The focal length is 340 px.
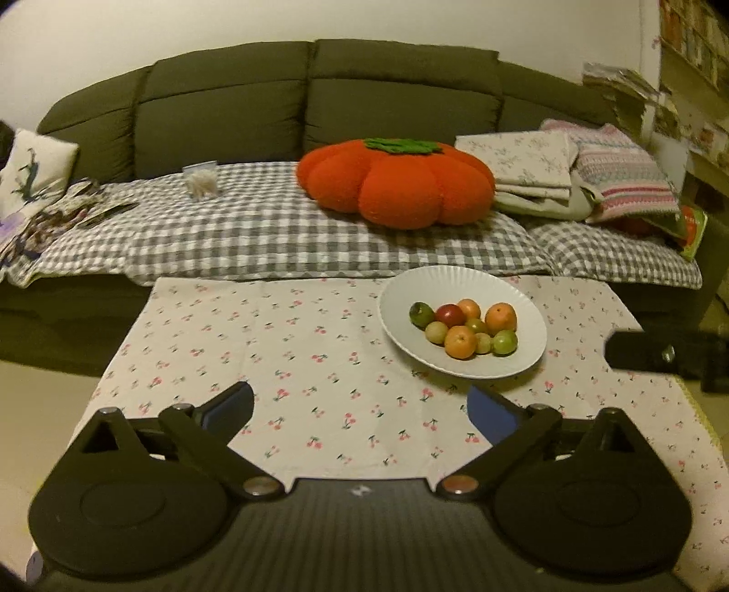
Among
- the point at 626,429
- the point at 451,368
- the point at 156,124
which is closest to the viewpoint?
the point at 626,429

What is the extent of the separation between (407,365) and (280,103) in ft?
2.776

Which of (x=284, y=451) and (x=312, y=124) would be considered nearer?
(x=284, y=451)

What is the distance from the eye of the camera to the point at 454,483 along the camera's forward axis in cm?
6.1

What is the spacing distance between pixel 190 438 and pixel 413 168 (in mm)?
501

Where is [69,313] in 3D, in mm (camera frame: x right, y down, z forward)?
(-614, 14, 521)

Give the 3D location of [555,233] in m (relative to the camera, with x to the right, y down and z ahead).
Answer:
(0.410, -0.153, 0.615)

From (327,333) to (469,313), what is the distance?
0.177 meters

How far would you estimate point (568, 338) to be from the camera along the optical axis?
415 mm

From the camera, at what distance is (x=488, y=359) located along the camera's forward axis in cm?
36.2

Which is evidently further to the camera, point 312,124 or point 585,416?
point 312,124

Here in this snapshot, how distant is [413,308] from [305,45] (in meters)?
0.983

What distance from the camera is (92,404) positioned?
0.290 meters

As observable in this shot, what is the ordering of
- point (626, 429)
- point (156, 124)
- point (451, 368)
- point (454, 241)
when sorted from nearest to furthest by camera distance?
1. point (626, 429)
2. point (451, 368)
3. point (454, 241)
4. point (156, 124)

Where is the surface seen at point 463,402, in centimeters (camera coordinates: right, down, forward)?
(10.8, 10.0, 33.4)

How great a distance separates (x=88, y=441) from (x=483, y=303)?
17.80 inches

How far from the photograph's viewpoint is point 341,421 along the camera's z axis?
314mm

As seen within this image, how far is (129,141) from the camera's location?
82.2 cm

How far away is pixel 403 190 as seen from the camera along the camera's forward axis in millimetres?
472

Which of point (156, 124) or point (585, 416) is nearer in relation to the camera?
point (585, 416)

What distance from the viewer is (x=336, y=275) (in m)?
0.497

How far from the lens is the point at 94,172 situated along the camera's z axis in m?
0.800

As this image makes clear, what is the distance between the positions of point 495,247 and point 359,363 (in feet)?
1.065
